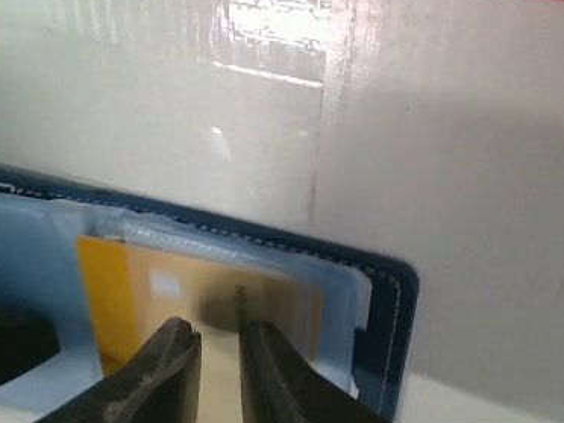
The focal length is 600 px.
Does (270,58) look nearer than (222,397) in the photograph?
Yes

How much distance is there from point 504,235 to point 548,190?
0.01 meters

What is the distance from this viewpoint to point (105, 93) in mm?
145

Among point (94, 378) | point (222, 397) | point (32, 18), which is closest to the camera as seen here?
point (32, 18)

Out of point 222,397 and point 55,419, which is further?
point 222,397

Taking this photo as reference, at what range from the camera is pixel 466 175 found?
0.12 metres

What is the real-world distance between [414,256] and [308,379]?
4.5cm

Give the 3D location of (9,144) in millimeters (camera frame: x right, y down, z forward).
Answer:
(-79, -20, 169)

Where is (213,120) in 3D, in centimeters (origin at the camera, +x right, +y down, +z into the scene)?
(-1.6, -2.0, 13.6)

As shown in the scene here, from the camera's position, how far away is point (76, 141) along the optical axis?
15.7 cm

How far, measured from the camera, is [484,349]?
13.6 centimetres

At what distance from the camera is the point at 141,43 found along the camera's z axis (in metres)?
0.13

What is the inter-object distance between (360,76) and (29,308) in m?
0.13

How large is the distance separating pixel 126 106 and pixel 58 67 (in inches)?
0.83

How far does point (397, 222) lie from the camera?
0.13 meters

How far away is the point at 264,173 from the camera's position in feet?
0.45

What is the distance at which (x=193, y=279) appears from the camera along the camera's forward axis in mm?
154

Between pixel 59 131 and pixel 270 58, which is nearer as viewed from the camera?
pixel 270 58

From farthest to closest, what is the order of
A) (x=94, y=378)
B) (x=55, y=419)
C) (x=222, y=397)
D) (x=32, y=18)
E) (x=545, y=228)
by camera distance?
(x=94, y=378), (x=222, y=397), (x=32, y=18), (x=545, y=228), (x=55, y=419)

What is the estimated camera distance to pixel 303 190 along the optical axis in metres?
0.14

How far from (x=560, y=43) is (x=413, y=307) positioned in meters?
0.06

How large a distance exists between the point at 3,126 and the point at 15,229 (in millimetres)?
30

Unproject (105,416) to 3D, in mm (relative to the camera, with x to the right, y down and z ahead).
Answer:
(-24, 28, 79)
